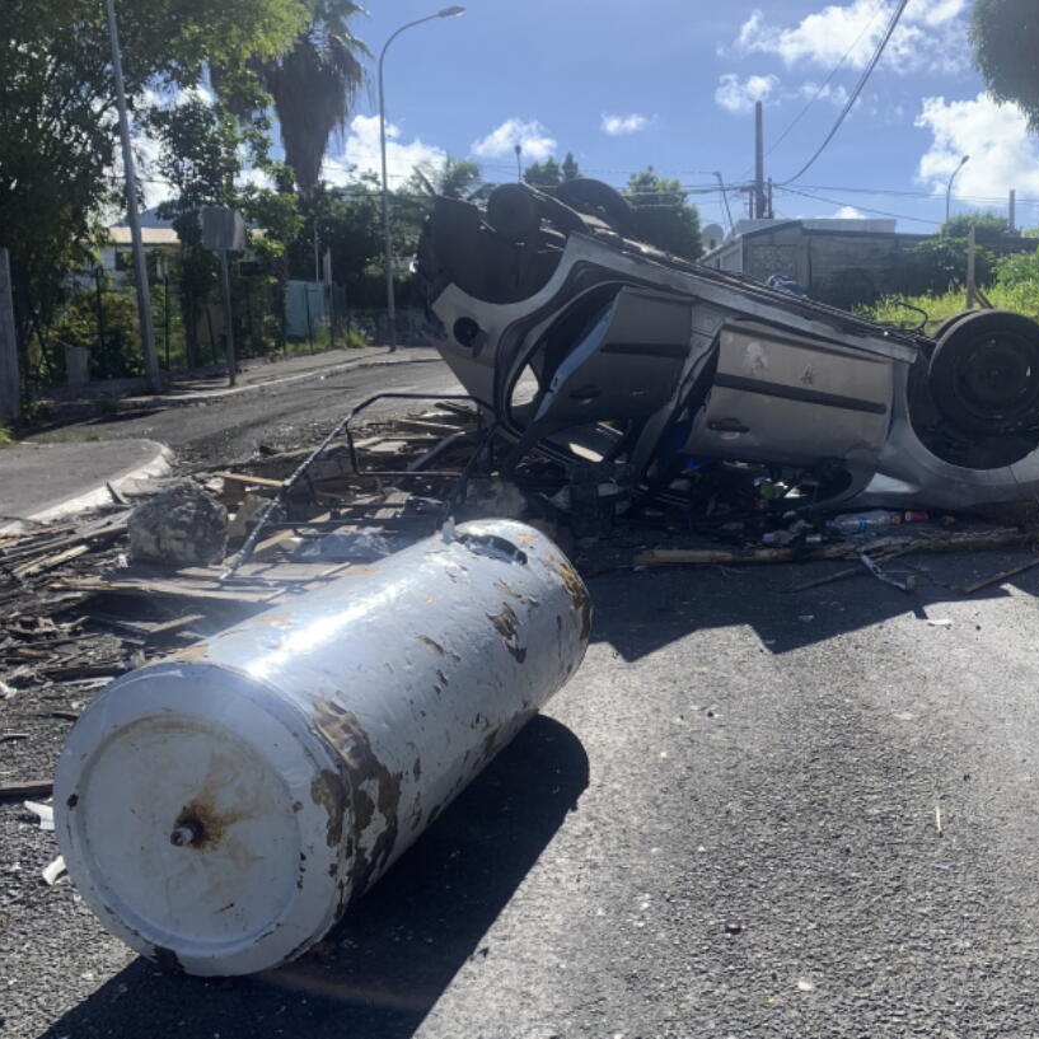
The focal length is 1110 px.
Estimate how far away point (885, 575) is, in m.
6.904
